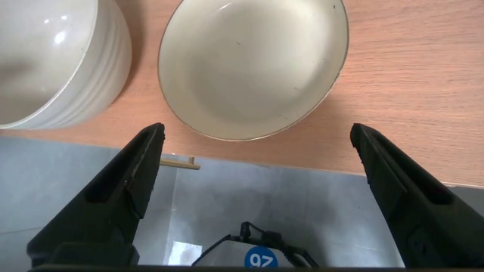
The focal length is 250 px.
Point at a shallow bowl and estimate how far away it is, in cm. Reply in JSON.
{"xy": [253, 68], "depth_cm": 21.9}
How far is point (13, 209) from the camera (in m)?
0.54
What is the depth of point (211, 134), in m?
0.20
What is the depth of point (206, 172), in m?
1.07
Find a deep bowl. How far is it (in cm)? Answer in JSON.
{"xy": [52, 61], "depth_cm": 26.8}
